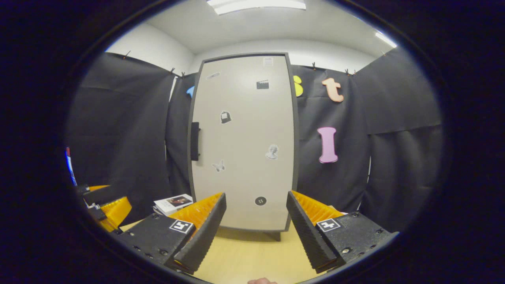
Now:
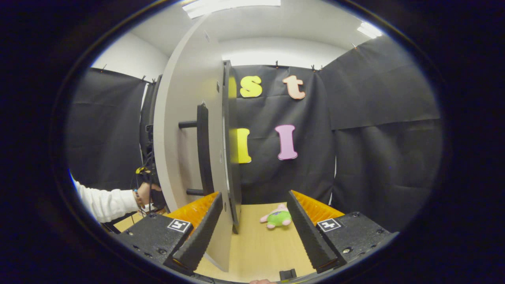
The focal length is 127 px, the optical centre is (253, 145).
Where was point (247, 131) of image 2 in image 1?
hidden
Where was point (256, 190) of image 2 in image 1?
hidden
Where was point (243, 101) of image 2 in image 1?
hidden
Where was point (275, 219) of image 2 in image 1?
hidden
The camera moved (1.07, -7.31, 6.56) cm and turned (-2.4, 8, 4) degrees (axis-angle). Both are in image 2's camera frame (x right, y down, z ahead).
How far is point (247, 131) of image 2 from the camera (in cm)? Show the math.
Same point in image 1: hidden, so can't triangulate
Depth ~ 98.3 cm
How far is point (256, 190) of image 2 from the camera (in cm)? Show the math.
Same point in image 1: hidden, so can't triangulate
Depth ~ 97.2 cm
